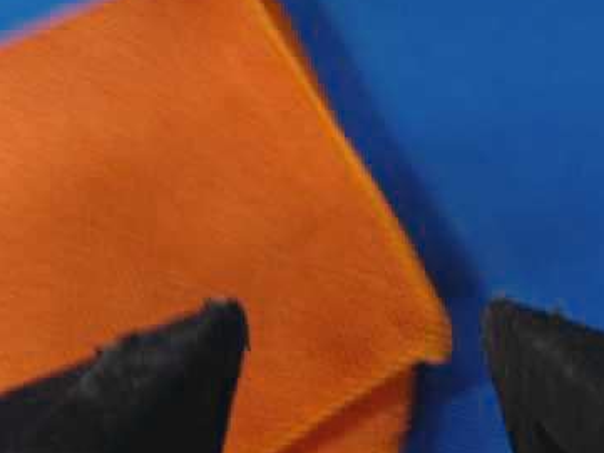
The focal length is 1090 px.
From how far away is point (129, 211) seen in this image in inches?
10.55

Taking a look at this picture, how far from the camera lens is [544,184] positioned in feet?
0.899

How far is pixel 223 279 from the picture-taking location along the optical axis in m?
0.260

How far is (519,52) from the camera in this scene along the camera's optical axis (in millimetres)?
289

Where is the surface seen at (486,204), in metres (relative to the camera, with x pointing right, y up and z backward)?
(0.046, 0.005, -0.273)

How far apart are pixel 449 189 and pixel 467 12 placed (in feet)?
0.172

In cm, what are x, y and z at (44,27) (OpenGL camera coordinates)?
(-6.6, 5.1, -28.6)

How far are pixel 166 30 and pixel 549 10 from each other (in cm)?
10.2

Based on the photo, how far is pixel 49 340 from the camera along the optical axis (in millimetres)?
259

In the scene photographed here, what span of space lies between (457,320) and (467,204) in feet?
0.099

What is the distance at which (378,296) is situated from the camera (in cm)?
25.3

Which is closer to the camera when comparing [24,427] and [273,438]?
[24,427]

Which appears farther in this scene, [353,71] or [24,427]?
[353,71]

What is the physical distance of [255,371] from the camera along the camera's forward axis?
0.251m

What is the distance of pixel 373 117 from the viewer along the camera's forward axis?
284 millimetres

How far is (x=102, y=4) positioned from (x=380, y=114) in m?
0.078

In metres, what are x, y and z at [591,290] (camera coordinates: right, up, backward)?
(0.071, -0.015, -0.263)

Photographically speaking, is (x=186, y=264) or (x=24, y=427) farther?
(x=186, y=264)

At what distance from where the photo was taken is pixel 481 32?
0.292m

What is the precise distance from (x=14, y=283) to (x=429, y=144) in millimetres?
109

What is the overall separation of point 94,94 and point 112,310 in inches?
2.26
